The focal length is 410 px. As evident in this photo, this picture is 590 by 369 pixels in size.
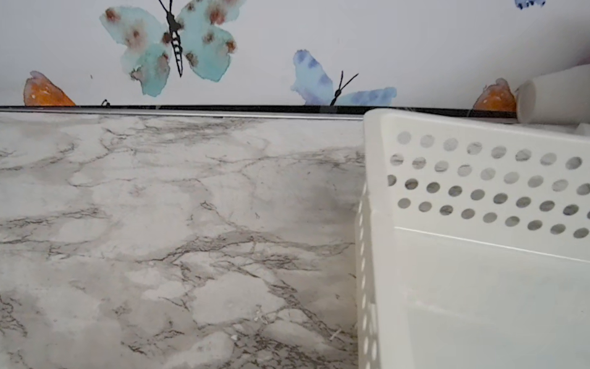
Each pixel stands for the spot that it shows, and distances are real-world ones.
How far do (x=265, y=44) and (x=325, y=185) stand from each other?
0.653 ft

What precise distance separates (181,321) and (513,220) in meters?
0.235

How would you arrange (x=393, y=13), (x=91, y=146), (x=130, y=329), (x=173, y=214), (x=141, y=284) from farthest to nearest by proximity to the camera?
(x=393, y=13) > (x=91, y=146) > (x=173, y=214) > (x=141, y=284) > (x=130, y=329)

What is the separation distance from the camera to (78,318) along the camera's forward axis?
0.706ft

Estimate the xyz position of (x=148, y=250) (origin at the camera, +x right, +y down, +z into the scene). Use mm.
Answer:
(-101, 42, 271)

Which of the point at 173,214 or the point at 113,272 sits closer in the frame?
the point at 113,272

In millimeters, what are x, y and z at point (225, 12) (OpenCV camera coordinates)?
(-78, -167, 463)

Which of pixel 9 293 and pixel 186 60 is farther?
pixel 186 60

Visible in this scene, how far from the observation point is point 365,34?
515 millimetres

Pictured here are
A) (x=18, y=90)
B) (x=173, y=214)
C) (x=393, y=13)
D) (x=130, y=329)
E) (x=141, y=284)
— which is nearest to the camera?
(x=130, y=329)

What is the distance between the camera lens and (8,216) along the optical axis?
0.897 ft

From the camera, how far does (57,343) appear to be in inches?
7.88

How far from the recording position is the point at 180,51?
0.468m

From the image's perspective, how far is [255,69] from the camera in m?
0.502

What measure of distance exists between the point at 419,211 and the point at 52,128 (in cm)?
33.7

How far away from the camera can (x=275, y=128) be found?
17.45 inches

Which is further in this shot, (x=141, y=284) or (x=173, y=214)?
(x=173, y=214)

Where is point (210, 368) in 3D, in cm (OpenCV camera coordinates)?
(-4.5, 9.1, 20.7)

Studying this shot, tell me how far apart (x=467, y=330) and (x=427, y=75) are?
1.185 ft

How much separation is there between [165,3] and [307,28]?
0.154 metres

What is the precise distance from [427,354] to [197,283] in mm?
135

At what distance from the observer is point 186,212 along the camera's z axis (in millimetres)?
309

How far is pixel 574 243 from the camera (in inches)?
12.84
